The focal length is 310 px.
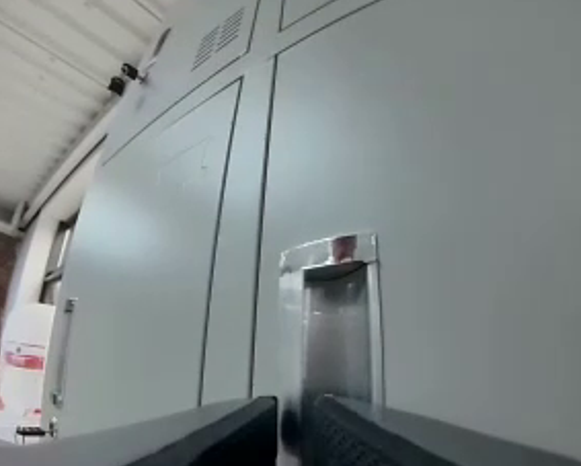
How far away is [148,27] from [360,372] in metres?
2.109

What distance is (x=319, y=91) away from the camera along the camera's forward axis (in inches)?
6.23

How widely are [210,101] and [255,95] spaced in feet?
0.185

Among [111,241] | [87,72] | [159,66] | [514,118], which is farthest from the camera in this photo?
[87,72]

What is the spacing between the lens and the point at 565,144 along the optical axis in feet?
0.258

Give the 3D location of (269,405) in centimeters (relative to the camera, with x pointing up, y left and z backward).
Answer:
(-6.0, 0.7, -9.9)

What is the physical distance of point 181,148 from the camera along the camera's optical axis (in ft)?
0.757

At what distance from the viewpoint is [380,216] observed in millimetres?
111

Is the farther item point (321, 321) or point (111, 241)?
point (111, 241)

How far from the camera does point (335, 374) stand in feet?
0.354

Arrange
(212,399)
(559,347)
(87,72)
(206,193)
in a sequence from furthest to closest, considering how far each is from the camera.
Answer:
(87,72)
(206,193)
(212,399)
(559,347)

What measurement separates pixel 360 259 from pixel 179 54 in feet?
1.185

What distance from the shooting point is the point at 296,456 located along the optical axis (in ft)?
0.343

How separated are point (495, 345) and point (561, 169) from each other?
5.9cm

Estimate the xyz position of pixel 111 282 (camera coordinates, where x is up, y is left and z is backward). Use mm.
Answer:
(-39, 144, -228)

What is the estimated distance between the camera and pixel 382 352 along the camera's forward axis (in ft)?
0.344

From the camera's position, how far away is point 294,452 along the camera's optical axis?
0.105m

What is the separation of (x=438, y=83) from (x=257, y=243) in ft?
0.350

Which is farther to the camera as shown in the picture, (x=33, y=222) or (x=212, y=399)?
(x=33, y=222)

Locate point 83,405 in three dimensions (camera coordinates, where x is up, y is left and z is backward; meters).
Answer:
(-0.137, 0.167, -0.201)

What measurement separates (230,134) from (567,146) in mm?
176

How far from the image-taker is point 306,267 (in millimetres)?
126

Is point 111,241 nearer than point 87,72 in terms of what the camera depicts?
Yes
